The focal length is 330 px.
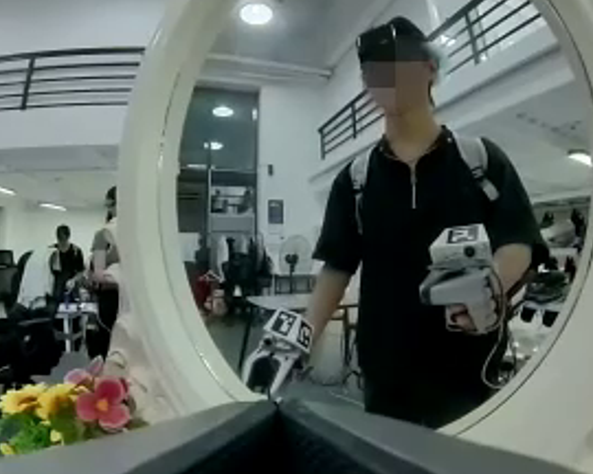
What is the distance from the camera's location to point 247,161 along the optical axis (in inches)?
201.75

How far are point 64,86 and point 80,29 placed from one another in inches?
34.26

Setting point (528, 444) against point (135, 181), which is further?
point (135, 181)

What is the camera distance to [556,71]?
222.8 cm

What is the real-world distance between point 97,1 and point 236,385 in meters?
5.265

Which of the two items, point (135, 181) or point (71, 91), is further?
point (71, 91)

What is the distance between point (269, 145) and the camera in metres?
5.040

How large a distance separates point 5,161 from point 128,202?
4.787 meters

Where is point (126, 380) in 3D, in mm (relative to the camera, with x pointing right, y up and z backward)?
(-204, -174, -352)

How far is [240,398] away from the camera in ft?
1.110

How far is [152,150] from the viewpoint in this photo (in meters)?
0.405

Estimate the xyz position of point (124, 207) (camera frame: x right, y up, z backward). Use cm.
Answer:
(-21.9, 3.8, -39.1)

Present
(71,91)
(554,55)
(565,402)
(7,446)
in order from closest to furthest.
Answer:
(565,402)
(7,446)
(554,55)
(71,91)

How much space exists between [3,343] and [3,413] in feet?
6.089

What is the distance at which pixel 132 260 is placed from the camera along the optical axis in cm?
37.8

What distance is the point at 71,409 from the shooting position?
289mm

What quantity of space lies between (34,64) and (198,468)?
201.17 inches

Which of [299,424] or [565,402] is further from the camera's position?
[565,402]

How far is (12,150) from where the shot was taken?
3197 mm

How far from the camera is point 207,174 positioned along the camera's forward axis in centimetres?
504.7

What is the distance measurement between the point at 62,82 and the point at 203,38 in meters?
4.350

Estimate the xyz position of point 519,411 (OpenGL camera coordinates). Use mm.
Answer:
(162, -125, -200)

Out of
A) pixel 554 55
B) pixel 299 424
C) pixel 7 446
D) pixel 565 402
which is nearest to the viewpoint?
pixel 299 424
